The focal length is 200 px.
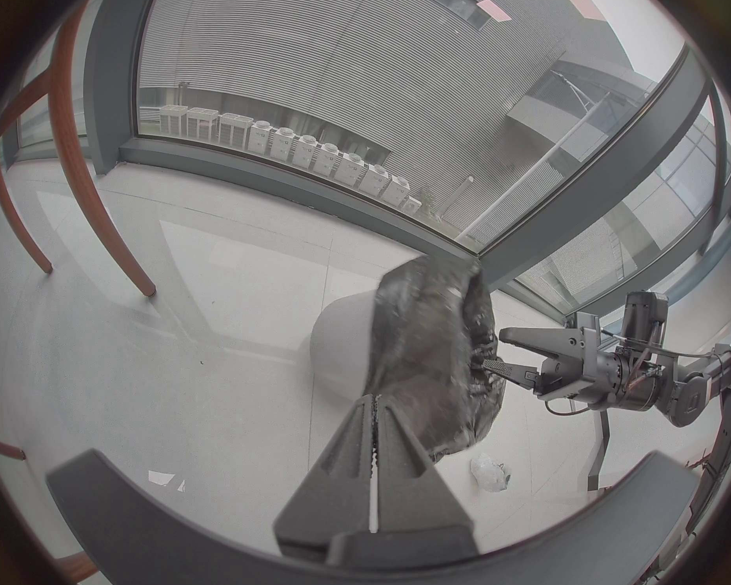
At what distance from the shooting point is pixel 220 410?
25.3cm

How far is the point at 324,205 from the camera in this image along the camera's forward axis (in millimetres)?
590

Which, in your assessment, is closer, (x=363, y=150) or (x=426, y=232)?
(x=363, y=150)

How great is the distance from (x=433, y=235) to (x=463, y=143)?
1.154ft

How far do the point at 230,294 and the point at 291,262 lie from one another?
0.153m

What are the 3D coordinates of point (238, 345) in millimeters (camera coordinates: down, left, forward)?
(93, 223, 317)

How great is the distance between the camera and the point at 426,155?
0.524m

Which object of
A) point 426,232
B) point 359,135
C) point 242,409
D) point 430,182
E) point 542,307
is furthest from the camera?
point 542,307

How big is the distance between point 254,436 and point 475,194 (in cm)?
87.3

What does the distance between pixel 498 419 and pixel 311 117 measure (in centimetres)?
104.1

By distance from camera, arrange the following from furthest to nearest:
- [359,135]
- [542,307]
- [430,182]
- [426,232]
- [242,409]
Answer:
1. [542,307]
2. [426,232]
3. [430,182]
4. [359,135]
5. [242,409]

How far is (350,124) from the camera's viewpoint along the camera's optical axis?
0.456m

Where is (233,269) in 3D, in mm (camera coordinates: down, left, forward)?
(-48, 273, 379)

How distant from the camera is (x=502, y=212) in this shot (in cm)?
64.9

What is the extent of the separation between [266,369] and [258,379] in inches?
0.82

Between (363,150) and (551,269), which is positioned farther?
(551,269)

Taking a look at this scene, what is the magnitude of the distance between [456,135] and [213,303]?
2.363 ft

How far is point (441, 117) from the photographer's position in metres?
0.420

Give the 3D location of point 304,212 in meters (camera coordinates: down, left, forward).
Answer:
(-0.233, 0.177, 0.559)

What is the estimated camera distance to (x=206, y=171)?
446 mm

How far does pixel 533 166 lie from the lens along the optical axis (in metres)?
0.478

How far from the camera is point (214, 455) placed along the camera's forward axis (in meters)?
0.214

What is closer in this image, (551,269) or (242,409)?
(242,409)
